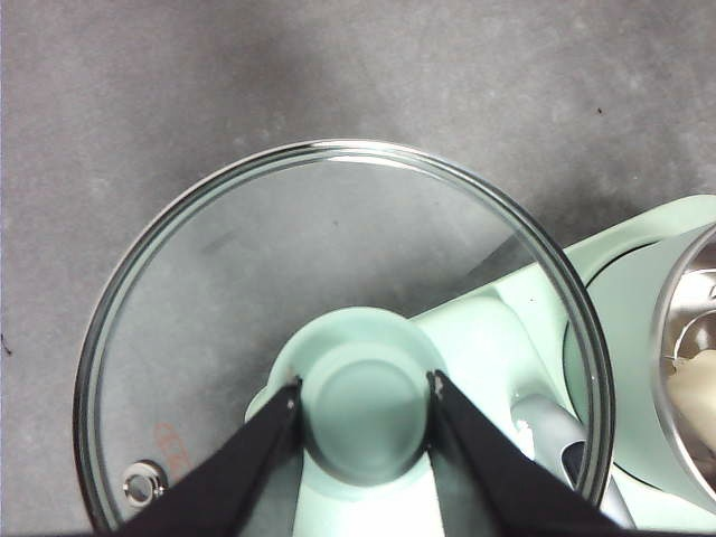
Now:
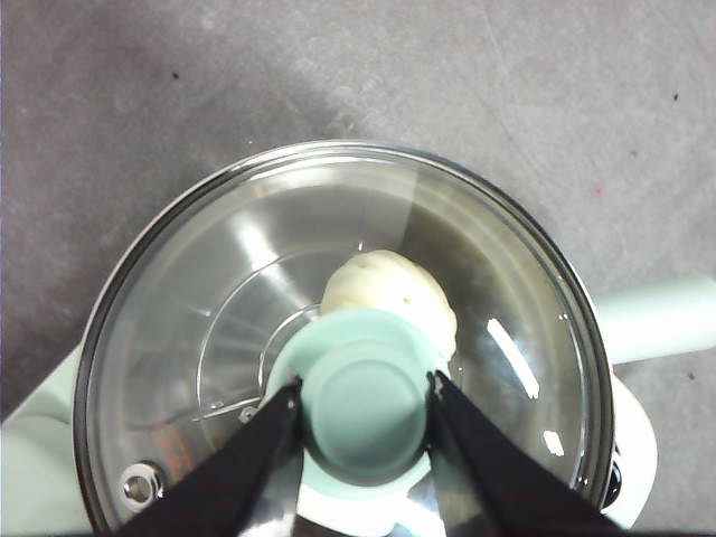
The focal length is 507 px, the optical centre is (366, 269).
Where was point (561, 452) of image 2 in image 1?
out of view
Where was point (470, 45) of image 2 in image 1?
out of view
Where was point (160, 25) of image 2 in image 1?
[602, 71]
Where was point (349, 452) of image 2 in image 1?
moved
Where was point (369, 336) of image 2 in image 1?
moved
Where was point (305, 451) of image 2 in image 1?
moved
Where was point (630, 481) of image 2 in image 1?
out of view
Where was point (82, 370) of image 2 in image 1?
[667, 281]
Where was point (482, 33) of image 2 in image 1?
out of view
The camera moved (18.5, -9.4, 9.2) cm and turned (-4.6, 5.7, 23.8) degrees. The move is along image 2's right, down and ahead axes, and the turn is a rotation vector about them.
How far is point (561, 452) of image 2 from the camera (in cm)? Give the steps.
Same point in image 1: out of view, so can't triangulate
Depth ≈ 16.4 cm
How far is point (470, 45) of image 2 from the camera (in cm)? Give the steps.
Same point in image 1: out of view, so can't triangulate
Depth ≈ 33.1 cm
